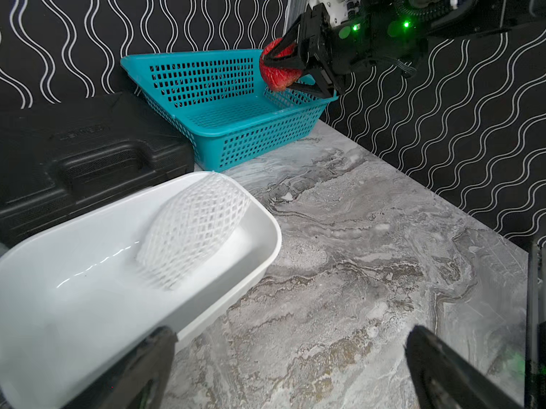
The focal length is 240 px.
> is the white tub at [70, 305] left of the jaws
Yes.
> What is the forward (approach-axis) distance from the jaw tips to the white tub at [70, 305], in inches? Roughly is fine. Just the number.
5
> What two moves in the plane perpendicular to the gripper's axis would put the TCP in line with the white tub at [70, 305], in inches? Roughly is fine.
9 left, then 4 down
